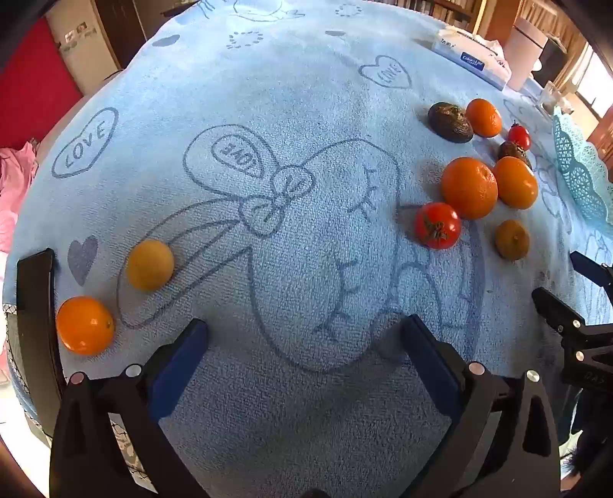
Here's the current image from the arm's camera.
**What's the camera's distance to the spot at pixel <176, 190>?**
13.0 cm.

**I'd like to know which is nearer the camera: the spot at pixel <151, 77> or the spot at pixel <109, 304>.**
The spot at pixel <109, 304>.

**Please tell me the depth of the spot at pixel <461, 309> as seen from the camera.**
10.5 cm.

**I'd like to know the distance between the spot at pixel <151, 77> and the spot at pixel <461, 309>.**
31.9 cm.

